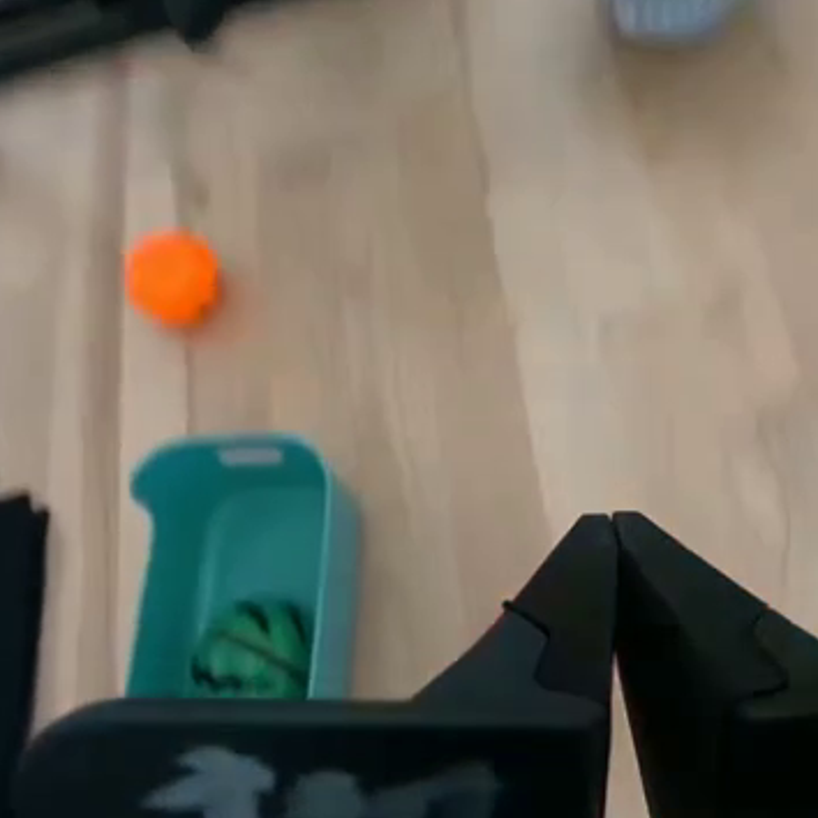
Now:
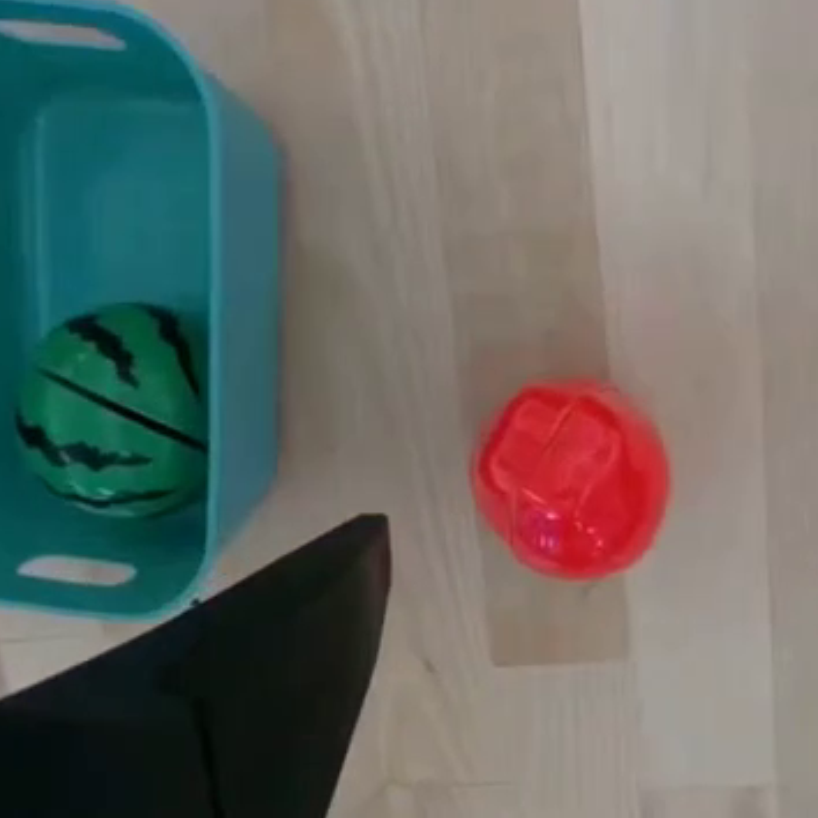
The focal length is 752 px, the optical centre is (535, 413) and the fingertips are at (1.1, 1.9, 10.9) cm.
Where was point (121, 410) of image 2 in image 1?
[260, 652]
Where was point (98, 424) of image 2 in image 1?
[244, 662]
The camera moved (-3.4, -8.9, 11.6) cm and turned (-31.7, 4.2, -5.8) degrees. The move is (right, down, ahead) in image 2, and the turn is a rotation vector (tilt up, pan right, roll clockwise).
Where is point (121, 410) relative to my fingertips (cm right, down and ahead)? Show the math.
In image 1: (260, 652)
Lens distortion: small
Corrected for the turn = (260, 652) rotated by (31.7, -4.2, 5.8) degrees = (195, 193)
Shift in y = 193 - 410 = -217 px
Pixels from centre = 193 - 413 = -220 px
Depth = (focal length * move down - pixels from centre * move ahead) / shift = (752 * (-8.9) - (-220) * 11.6) / (-217) = (-6692.8 - (-2552)) / (-217) = -4140.8 / (-217) = 19.1 cm
Right of the camera = (x - centre x) * depth / focal length = (121 - 535) * 19.1 / 752 = -10.5 cm
Down from the camera = (y - centre y) * depth / focal length = (410 - 413) * 19.1 / 752 = -0.1 cm
From the fingertips = (right, down, depth) - fingertips = (-10.5, -0.1, 19.1) - (1.1, 1.9, 10.9) = (-11.6, -2.0, 8.2) cm
Between the fingers? no
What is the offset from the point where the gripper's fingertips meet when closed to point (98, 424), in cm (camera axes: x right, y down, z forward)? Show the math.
In image 1: (244, 662)
Lens distortion: small
Corrected for the turn = (244, 662) rotated by (31.7, -4.2, 5.8) degrees = (180, 201)
Shift in y = 201 - 424 = -223 px
Pixels from centre = 201 - 413 = -212 px
Depth = (focal length * move down - pixels from centre * move ahead) / shift = (752 * (-8.9) - (-212) * 11.6) / (-223) = (-6692.8 - (-2459.2)) / (-223) = -4233.6 / (-223) = 19.0 cm
Right of the camera = (x - centre x) * depth / focal length = (98 - 535) * 19.0 / 752 = -11.0 cm
Down from the camera = (y - centre y) * depth / focal length = (424 - 413) * 19.0 / 752 = 0.3 cm
From the fingertips = (right, down, depth) - fingertips = (-11.0, 0.3, 19.0) - (1.1, 1.9, 10.9) = (-12.1, -1.6, 8.1) cm
Between the fingers? no
